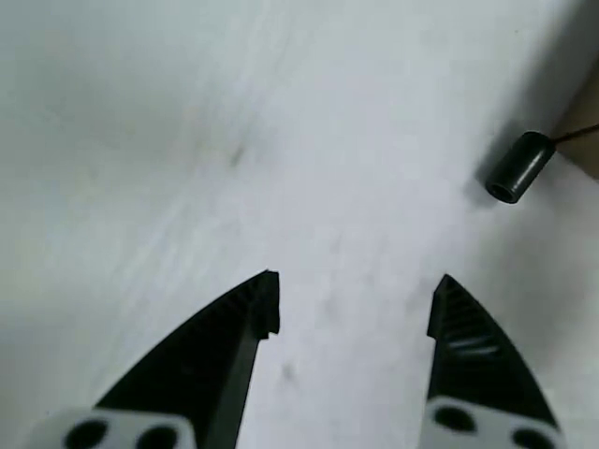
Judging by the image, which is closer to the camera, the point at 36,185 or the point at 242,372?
the point at 242,372

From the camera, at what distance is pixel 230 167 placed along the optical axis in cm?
20.9

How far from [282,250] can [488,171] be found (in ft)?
0.384

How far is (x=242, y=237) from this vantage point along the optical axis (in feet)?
0.679

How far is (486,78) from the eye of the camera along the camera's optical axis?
228mm

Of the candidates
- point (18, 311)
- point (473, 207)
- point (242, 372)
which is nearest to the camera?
point (242, 372)

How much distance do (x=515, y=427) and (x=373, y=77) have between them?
0.609ft

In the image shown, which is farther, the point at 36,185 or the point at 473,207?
the point at 473,207

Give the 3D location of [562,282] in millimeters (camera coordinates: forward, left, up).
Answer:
(225, -139, -31)

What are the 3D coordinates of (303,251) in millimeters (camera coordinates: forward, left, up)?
(210, -2, -13)

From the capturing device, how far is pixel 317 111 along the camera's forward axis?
0.708 feet

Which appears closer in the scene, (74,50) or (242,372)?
(242,372)

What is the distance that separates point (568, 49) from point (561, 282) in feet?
0.424

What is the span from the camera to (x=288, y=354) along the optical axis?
205 mm

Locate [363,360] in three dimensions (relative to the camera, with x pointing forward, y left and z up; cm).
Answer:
(20.9, -3.2, -6.8)

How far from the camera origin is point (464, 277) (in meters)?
0.219

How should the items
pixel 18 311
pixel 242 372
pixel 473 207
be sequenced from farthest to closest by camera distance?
pixel 473 207
pixel 18 311
pixel 242 372

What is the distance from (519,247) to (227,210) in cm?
15.3

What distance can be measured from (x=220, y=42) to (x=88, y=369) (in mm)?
169

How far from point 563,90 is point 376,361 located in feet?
0.589

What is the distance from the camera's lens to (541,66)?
0.233 metres

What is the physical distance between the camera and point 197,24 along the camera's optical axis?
0.212 meters

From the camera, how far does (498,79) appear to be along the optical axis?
229 mm
